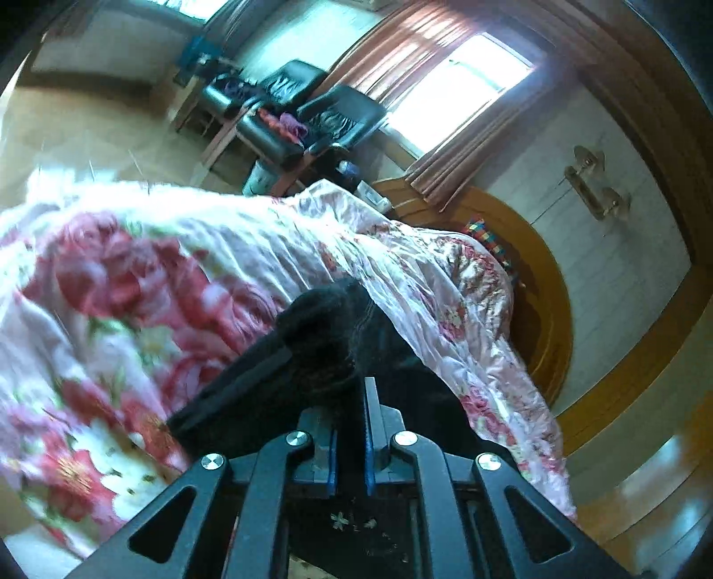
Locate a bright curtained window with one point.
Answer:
(455, 89)

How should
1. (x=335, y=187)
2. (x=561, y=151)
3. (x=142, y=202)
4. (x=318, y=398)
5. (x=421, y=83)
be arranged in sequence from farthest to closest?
(x=421, y=83), (x=561, y=151), (x=335, y=187), (x=142, y=202), (x=318, y=398)

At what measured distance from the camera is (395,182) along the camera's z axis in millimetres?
1763

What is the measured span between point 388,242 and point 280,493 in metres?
0.633

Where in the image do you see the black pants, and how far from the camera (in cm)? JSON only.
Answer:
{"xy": [312, 356], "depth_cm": 9.0}

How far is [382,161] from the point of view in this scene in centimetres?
179.8

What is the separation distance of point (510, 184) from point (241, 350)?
2.041 meters

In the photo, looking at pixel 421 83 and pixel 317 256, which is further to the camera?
pixel 421 83

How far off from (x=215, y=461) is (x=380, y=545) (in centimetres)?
15.2

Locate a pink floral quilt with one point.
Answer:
(112,290)

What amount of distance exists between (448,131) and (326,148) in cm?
93.1

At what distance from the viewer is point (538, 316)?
1659mm

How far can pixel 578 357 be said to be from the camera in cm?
163.4

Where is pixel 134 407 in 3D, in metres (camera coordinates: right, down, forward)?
(-0.108, 0.048, 0.099)

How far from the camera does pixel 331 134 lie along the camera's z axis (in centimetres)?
169.4

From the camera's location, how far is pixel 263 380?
0.144 meters

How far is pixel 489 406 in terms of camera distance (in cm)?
49.2

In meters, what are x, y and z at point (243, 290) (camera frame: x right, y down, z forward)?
(-0.076, -0.015, 0.185)

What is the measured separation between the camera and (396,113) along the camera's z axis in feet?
5.518

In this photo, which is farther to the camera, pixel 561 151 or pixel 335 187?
pixel 561 151

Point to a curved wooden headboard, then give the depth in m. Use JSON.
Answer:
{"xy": [548, 312], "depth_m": 1.625}
